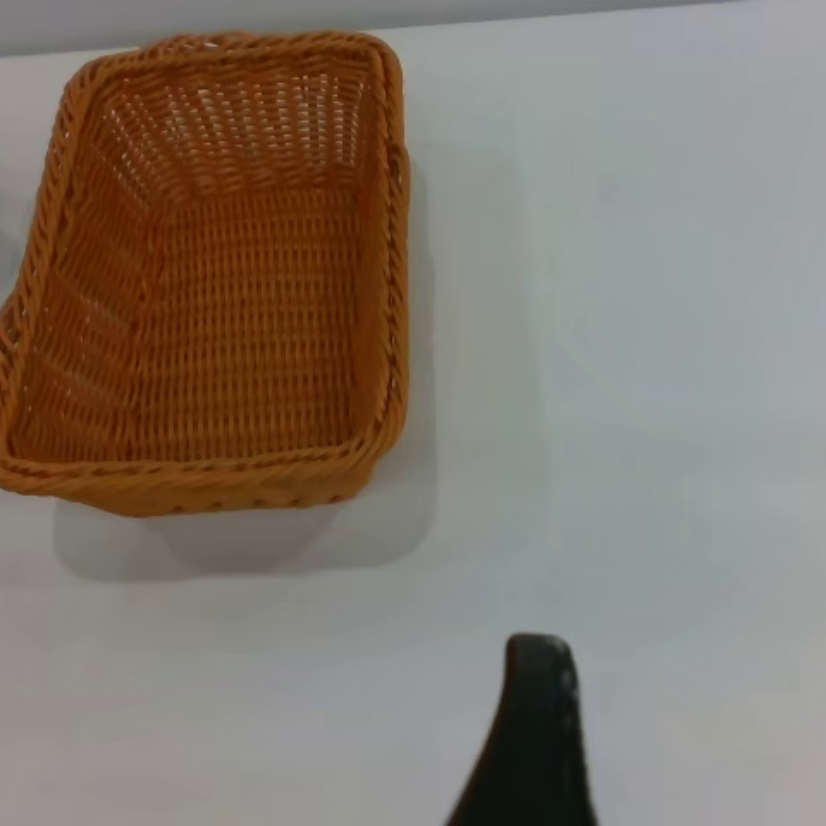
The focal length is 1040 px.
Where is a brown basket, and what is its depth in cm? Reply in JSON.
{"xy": [200, 339], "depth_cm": 60.5}
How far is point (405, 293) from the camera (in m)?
0.518
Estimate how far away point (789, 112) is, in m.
0.677
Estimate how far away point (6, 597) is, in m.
0.533
